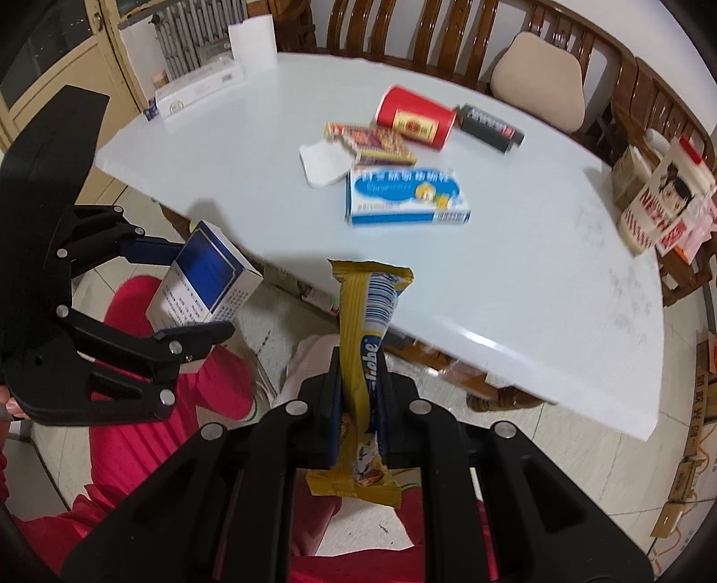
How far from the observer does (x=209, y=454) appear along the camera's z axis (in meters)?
0.053

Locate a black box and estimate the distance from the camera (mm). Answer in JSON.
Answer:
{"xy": [490, 125], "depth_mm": 299}

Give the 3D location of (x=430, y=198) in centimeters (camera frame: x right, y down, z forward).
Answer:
(6.5, -8.1, 23.5)

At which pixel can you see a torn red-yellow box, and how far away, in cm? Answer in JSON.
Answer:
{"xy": [372, 143], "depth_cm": 25.5}

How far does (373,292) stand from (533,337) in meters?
0.183

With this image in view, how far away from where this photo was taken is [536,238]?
0.249 metres

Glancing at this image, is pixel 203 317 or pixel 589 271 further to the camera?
pixel 589 271

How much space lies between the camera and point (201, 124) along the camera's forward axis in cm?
33.9

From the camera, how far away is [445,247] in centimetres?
24.3

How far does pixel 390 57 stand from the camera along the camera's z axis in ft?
3.194

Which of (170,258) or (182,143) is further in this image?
(182,143)

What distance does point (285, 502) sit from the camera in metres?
0.045

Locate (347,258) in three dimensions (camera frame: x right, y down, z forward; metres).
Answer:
(-0.010, -0.025, 0.237)

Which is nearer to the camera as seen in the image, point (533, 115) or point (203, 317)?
point (203, 317)

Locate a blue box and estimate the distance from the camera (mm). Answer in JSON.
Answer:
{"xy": [404, 195], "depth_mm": 237}

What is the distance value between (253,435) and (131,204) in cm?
147.8

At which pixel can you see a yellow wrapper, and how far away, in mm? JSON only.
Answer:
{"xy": [362, 341], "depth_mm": 100}

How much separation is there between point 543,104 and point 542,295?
3.431 feet

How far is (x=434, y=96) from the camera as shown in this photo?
1.223 ft

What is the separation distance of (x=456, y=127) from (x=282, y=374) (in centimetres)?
68.0

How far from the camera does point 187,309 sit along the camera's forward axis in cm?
14.7

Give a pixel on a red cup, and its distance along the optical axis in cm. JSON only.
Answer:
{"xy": [414, 117], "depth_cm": 26.4}
